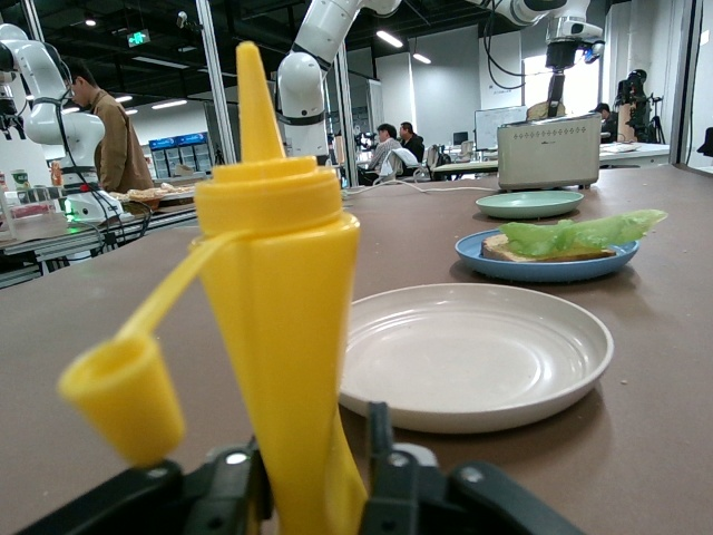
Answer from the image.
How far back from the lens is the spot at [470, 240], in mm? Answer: 560 mm
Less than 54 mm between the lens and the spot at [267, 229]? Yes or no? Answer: no
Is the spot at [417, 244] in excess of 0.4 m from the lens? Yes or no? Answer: yes
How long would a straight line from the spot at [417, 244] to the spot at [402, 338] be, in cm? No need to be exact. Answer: 36 cm
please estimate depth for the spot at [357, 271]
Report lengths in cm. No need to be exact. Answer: 56 cm
